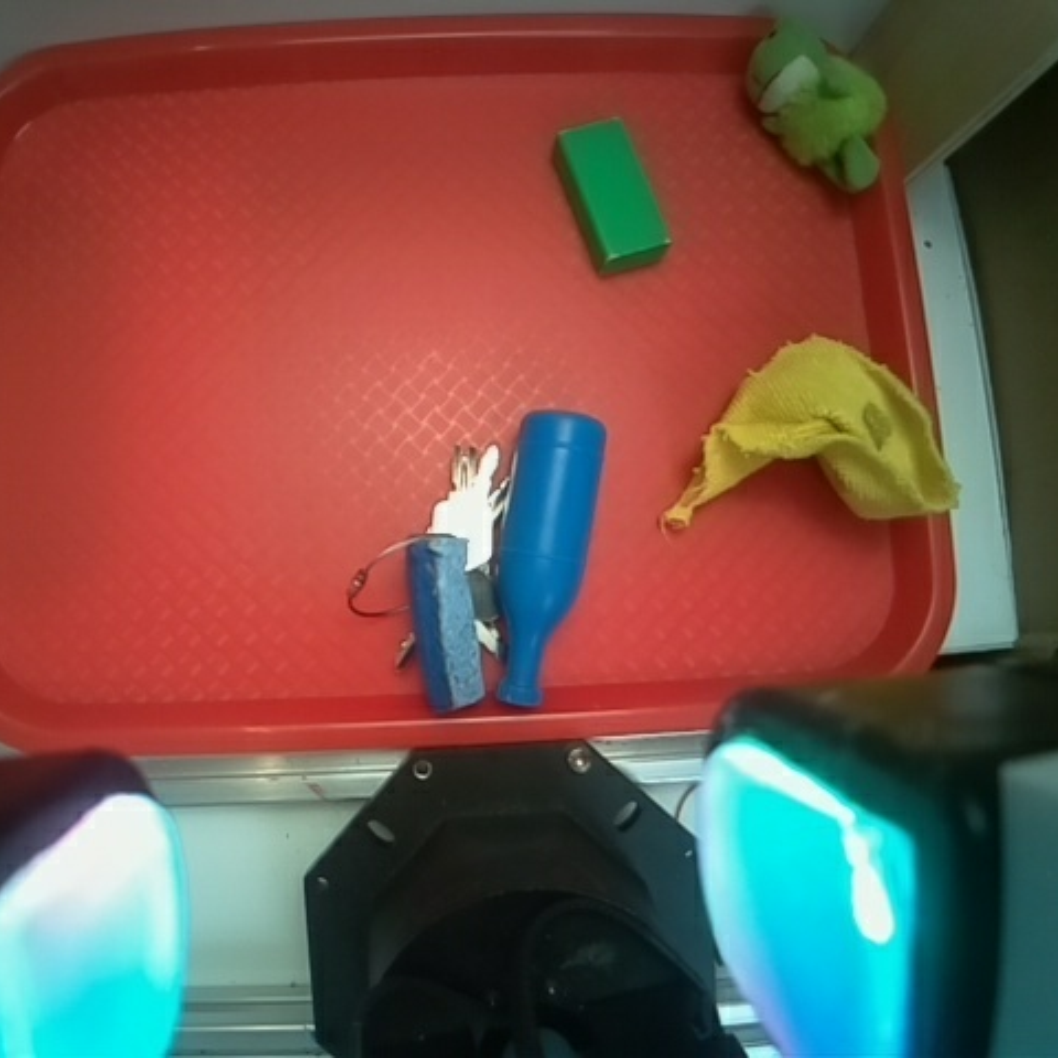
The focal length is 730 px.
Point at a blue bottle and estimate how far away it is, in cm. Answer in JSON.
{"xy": [558, 461], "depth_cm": 28.9}
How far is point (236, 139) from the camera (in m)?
0.32
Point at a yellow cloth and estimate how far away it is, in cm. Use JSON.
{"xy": [823, 402], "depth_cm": 28.9}
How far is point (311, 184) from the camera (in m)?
0.32
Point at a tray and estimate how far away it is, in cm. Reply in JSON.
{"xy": [254, 265], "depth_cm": 31.7}
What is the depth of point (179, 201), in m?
0.32
